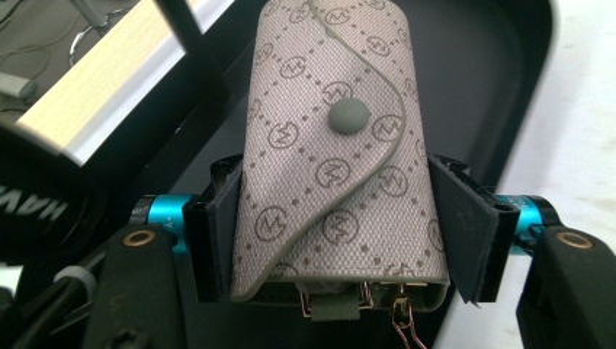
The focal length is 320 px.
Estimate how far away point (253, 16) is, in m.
0.18
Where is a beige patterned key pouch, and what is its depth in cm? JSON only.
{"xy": [339, 230], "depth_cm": 6.7}
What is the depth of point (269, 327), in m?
0.13
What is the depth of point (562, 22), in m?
0.18
